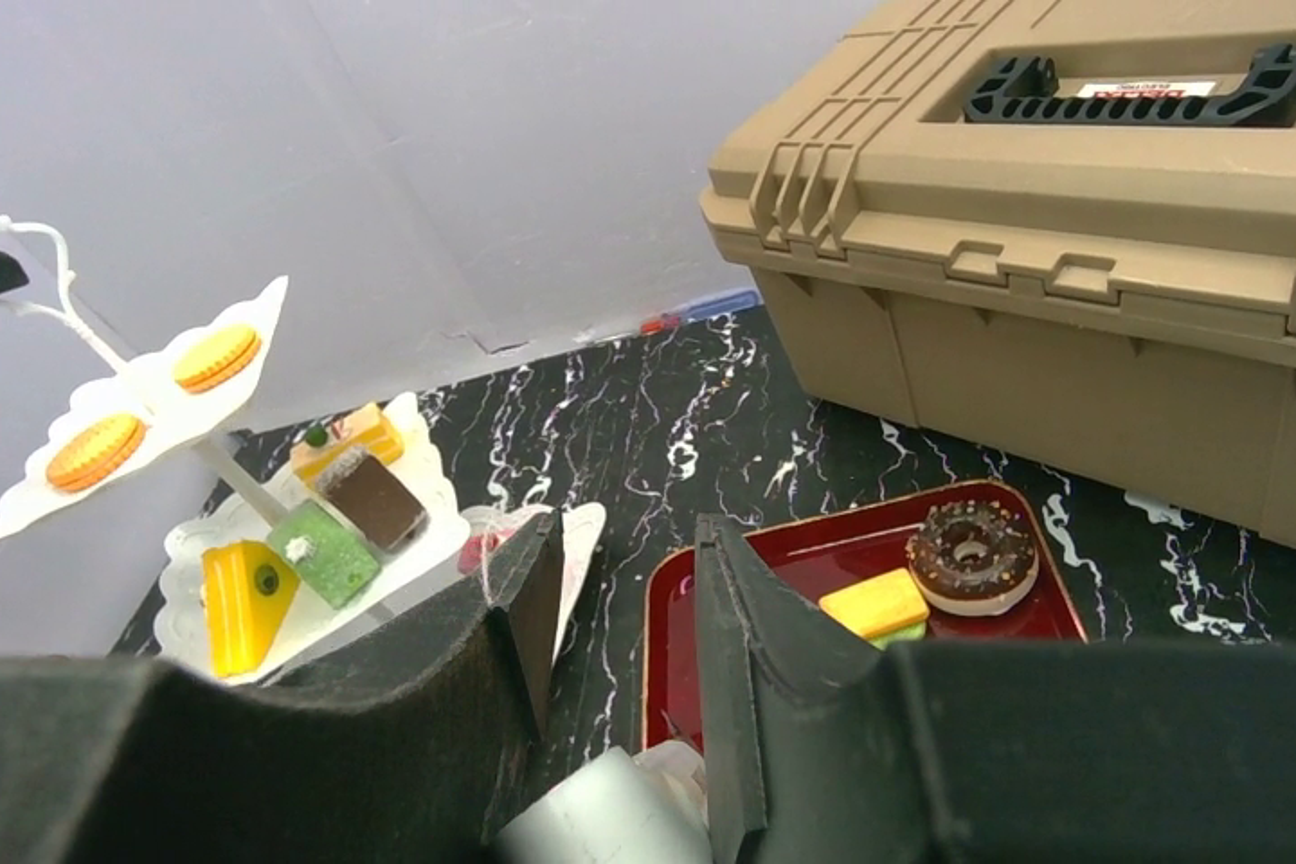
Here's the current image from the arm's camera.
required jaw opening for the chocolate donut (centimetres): 6.6
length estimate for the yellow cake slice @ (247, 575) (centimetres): 7.0
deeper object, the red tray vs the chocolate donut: red tray
